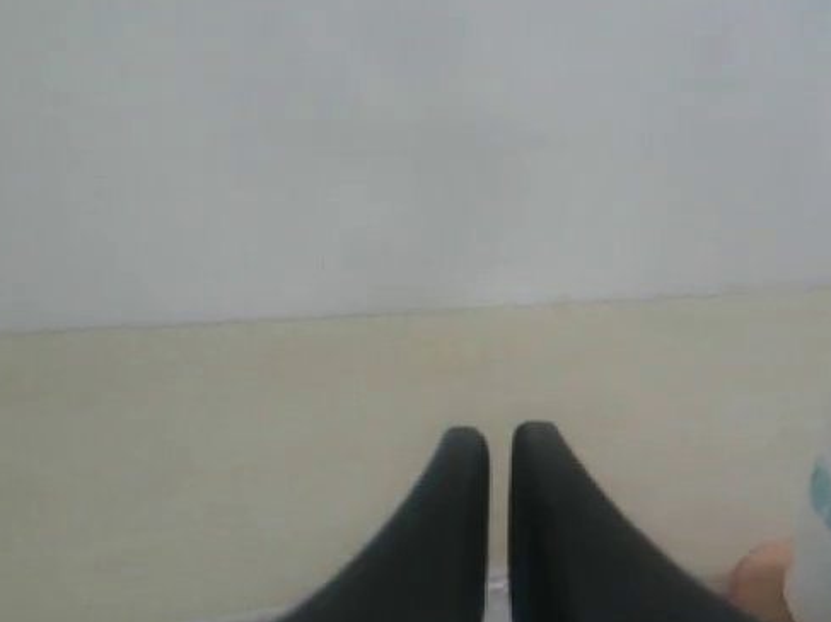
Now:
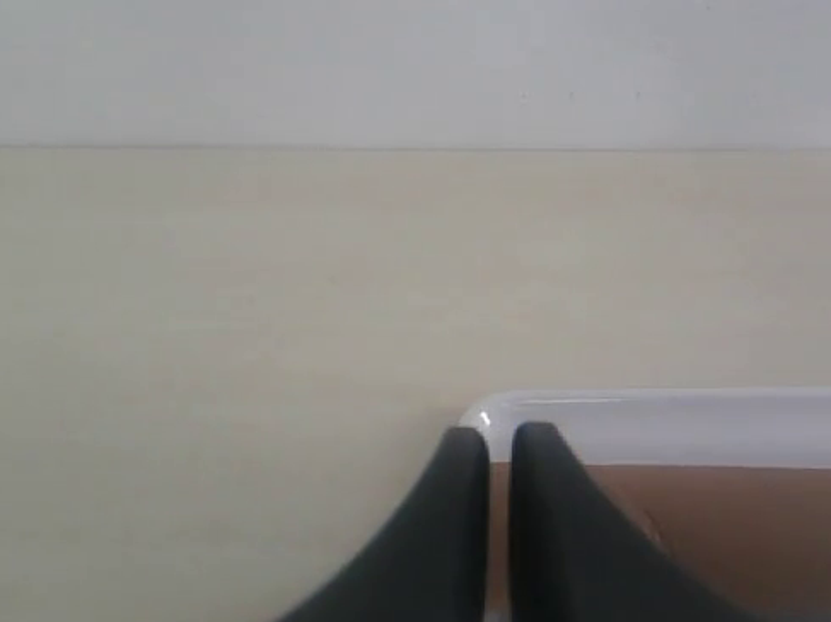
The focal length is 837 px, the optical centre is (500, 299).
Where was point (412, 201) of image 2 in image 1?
[71, 400]
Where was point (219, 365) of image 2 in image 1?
out of view
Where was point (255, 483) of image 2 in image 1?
out of view
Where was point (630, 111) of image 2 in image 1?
[315, 287]
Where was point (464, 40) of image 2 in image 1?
[131, 224]
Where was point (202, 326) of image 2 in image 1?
out of view
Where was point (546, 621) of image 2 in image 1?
on the gripper
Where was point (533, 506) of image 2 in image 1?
on the gripper
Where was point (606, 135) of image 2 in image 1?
[293, 310]
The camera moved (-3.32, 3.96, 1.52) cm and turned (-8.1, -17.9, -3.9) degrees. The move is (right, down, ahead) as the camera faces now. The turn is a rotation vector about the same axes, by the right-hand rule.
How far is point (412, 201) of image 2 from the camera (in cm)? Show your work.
Match in image 1: (71, 400)
Lens distortion: small
Without the rotation = (71, 400) rotated by (8.1, 17.9, 3.9) degrees = (364, 258)
Disparity in y = 258 - 201 = 57 px
Pixels from centre = 258 - 299 = -41 px
Depth = (focal length × move down - pixels from centre × move ahead) / disparity = (837 × 3.96 - (-41) × 1.52) / 57 = (3314.52 - (-62.32)) / 57 = 3376.84 / 57 = 59.2 cm
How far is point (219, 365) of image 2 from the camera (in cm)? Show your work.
Match in image 1: out of view, so can't triangulate
Depth ≈ 43.9 cm
